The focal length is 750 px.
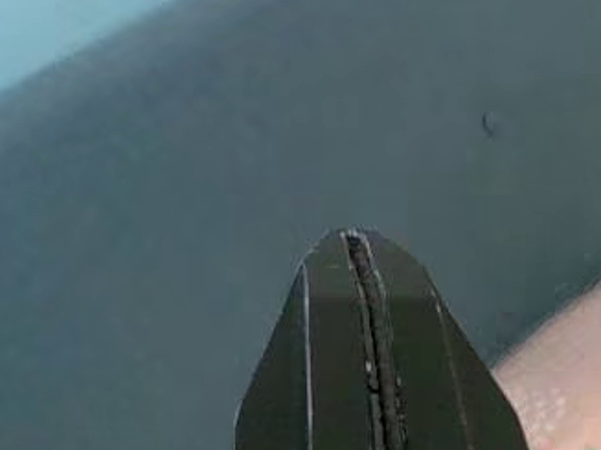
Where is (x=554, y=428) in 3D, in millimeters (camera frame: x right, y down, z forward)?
(168, 134, 510)

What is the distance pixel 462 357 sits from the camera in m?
0.081

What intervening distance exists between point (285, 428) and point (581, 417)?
0.487 metres

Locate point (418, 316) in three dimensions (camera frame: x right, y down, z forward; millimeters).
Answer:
(13, 10, 85)

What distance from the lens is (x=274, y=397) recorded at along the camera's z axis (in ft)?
0.257

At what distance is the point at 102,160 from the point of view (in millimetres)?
510

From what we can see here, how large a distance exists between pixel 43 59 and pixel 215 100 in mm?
142

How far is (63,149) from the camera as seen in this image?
1.625 feet

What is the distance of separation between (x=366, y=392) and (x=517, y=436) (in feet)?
0.050

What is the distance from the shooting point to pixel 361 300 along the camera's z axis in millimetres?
87

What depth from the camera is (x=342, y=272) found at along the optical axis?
91 mm

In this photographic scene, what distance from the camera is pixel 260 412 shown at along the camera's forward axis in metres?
0.078

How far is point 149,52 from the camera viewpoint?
52.7 cm

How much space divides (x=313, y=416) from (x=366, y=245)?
0.091 ft

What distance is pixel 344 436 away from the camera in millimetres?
72

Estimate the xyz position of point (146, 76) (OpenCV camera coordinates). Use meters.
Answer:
(-0.111, -0.107, 0.527)
